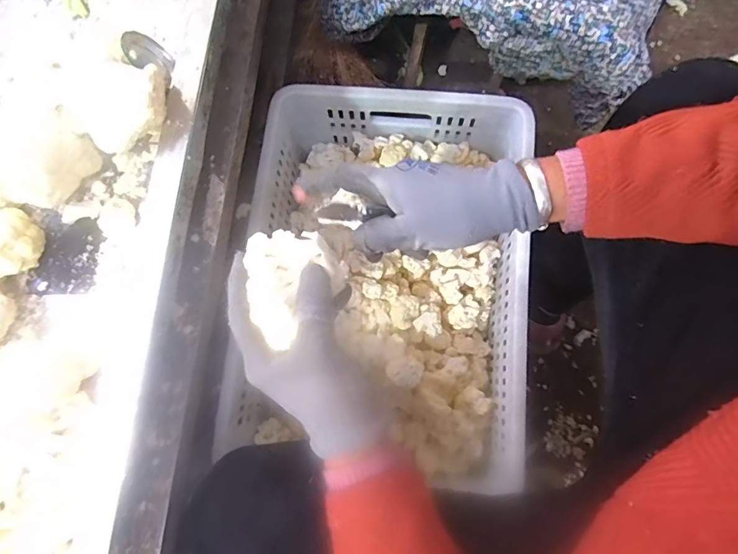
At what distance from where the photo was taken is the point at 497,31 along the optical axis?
53.1 centimetres

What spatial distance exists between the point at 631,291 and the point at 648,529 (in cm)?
22.9

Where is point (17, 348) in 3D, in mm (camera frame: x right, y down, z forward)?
(-345, 70, 442)

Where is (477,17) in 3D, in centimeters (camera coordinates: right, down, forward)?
(12.6, -30.1, 52.3)

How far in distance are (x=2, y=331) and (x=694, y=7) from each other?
1263mm

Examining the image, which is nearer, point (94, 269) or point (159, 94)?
point (159, 94)

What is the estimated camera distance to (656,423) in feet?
1.21

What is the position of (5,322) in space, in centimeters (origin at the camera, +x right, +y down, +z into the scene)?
(-35.0, 4.4, 43.4)

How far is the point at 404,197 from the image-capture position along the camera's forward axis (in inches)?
12.31

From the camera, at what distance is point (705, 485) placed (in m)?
0.18

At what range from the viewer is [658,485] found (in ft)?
0.67

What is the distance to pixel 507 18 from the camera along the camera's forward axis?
1.627 feet

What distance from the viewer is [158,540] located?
0.40 metres

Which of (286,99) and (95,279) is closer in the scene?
(95,279)

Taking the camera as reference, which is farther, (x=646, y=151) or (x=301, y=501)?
(x=301, y=501)

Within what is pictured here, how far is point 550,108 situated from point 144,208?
0.77 m

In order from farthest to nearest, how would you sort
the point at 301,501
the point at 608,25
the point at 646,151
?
1. the point at 608,25
2. the point at 301,501
3. the point at 646,151

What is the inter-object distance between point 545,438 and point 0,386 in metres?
0.74

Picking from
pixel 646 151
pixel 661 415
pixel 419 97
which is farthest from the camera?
pixel 419 97

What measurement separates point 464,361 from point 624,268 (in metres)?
0.28

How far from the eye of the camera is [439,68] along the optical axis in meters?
0.90

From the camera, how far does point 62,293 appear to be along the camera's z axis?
1.498 ft

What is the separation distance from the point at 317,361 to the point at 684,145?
26.3cm
